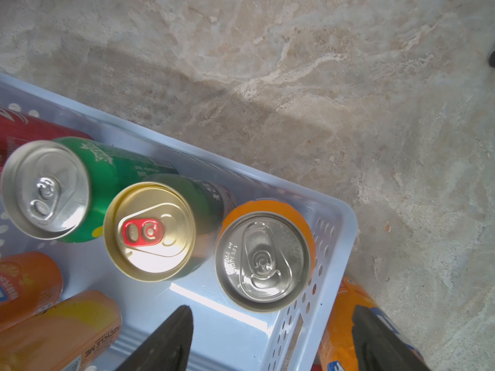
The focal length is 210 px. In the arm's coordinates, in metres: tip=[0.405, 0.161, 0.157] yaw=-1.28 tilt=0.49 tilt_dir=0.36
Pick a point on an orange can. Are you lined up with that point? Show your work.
Orange can: at (26, 296)
Where the gripper would land: (274, 292)
Offset right in the image ≈ -0.248 m
Offset up in the image ≈ -0.040 m
Image right, in the arm's axes = (cos(yaw), sin(yaw)) = (cos(-1.28), sin(-1.28)) = (0.287, -0.958)
Image up, in the arm's axes = (-sin(yaw), cos(yaw)) = (0.958, 0.287)
Move = offset right × image right + offset up × image up = -0.248 × (0.287, -0.958) + (-0.040) × (0.958, 0.287) = (-0.109, 0.226) m
Goal = tip + move = (0.405, 0.161) + (-0.109, 0.226) = (0.296, 0.387) m
Distance to move = √((-0.109)² + 0.226²) = 0.251 m
Lined up (within 0.02 m)? 0.251 ≥ 0.02, so no
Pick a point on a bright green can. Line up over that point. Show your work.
Bright green can: at (63, 178)
Where the gripper would land: (274, 292)
Offset right in the image ≈ -0.126 m
Offset up in the image ≈ 0.062 m
Image right, in the arm's axes = (cos(yaw), sin(yaw)) = (cos(-1.28), sin(-1.28)) = (0.287, -0.958)
Image up, in the arm's axes = (-sin(yaw), cos(yaw)) = (0.958, 0.287)
Move = offset right × image right + offset up × image up = -0.126 × (0.287, -0.958) + 0.062 × (0.958, 0.287) = (0.023, 0.139) m
Goal = tip + move = (0.405, 0.161) + (0.023, 0.139) = (0.428, 0.300) m
Distance to move = √(0.023² + 0.139²) = 0.141 m
Lined up to begin with (within 0.02 m)? 0.141 ≥ 0.02, so no
